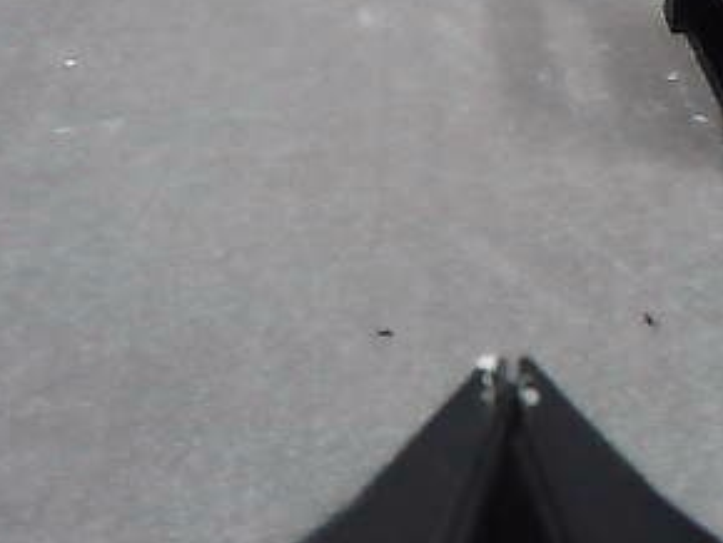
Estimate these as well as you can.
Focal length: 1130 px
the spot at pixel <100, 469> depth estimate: 11 inches.
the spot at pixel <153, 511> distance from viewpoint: 11 inches.
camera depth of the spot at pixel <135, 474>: 11 inches.
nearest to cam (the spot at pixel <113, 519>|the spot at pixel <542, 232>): The spot at pixel <113, 519>.
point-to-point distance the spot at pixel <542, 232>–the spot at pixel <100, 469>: 5 inches.
